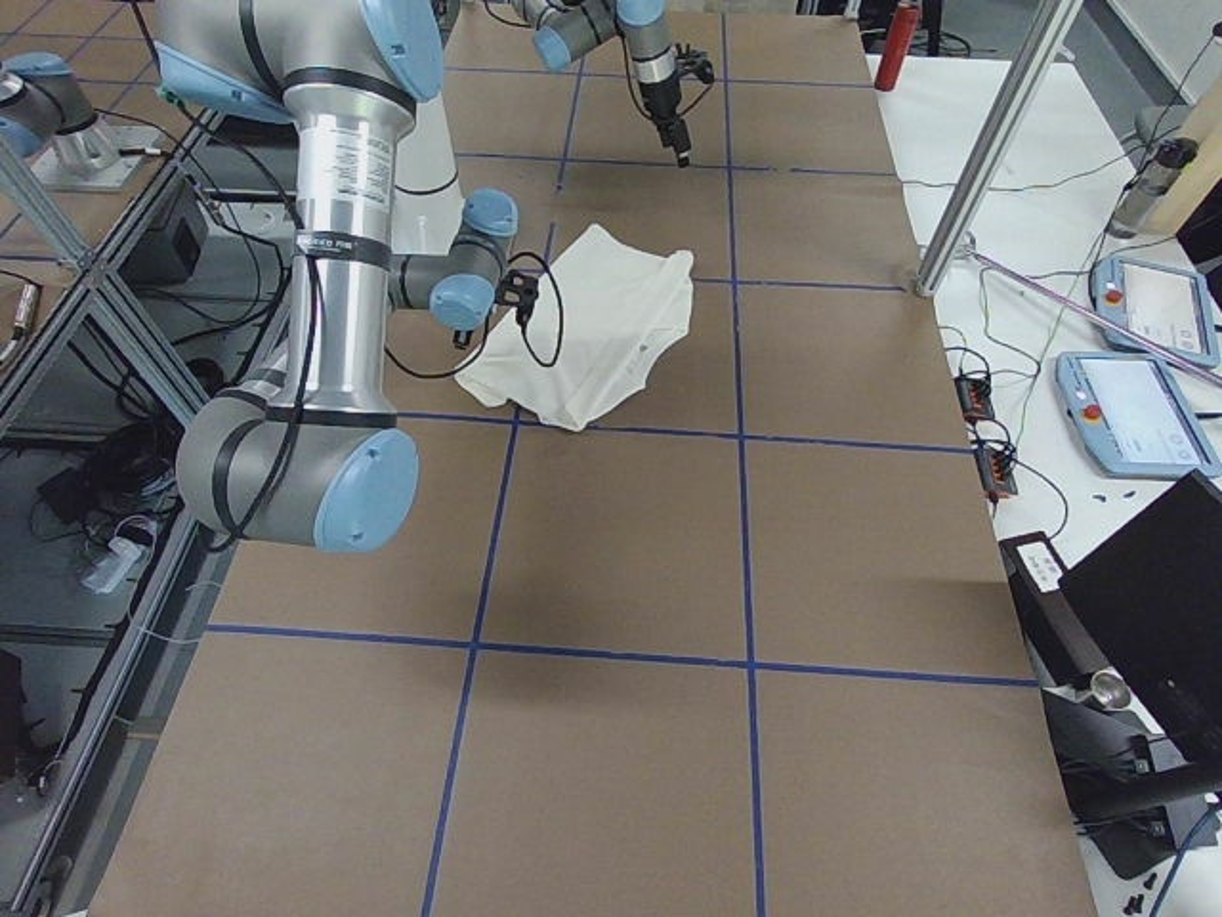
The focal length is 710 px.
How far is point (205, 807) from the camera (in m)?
0.900
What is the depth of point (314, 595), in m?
1.062
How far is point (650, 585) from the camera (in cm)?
107.1
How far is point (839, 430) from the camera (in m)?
1.240
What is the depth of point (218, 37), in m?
0.622
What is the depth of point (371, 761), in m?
0.931
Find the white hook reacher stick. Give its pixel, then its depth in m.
(970, 247), 1.654 m
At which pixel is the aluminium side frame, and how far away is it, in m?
(165, 656), 1.855 m
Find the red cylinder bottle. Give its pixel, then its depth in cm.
(890, 65), 205.5 cm
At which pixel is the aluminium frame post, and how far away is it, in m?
(1049, 31), 1.020 m
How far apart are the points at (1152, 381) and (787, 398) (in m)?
0.770
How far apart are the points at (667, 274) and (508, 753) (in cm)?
94.7
